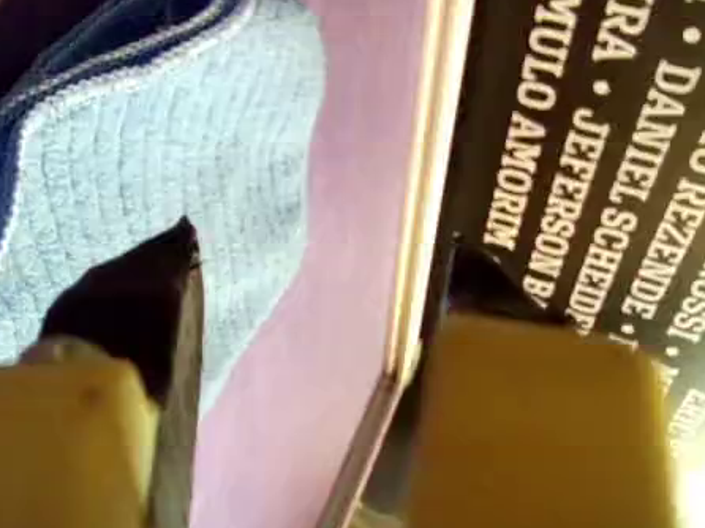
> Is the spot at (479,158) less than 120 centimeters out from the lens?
Yep.
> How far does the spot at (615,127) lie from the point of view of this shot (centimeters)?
About 60.8 centimeters.
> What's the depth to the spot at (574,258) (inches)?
About 28.3 inches.
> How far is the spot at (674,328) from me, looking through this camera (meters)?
About 0.729 meters.
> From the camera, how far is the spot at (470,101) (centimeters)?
About 63.5 centimeters.
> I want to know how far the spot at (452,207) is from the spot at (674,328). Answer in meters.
About 0.218 meters.
